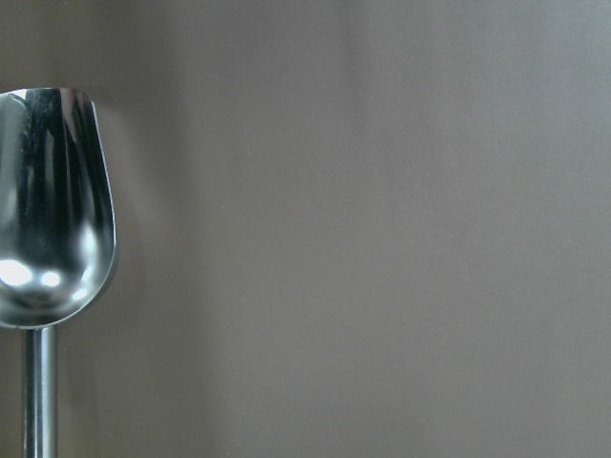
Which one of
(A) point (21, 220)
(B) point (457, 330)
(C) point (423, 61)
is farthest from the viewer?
(B) point (457, 330)

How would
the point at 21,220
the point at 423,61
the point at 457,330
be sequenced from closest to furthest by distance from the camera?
the point at 21,220, the point at 423,61, the point at 457,330

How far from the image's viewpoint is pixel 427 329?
1.042 ft

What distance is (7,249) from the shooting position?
0.268m

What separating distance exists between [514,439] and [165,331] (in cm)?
27.0

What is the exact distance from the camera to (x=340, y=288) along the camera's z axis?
1.022 ft

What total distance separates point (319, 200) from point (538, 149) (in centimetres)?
15.6

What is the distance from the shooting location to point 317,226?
30.5cm

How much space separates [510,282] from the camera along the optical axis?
31.6 centimetres

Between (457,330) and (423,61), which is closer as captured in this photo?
(423,61)

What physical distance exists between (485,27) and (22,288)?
1.113ft

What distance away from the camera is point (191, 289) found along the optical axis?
308mm

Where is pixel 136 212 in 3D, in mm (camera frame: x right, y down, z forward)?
(-115, -10, 300)

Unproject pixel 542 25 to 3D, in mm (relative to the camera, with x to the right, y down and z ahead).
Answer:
(158, -135, 294)

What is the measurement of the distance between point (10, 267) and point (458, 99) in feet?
1.002

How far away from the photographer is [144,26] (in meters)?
0.285

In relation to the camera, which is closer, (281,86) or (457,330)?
(281,86)

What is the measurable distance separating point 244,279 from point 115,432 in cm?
14.8

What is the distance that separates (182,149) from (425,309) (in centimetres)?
20.2

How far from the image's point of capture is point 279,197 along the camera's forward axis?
0.991ft

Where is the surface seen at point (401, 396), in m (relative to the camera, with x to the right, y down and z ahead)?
(0.069, 0.124, 0.323)

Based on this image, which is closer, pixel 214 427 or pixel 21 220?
pixel 21 220

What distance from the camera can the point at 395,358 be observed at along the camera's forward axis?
1.048 ft
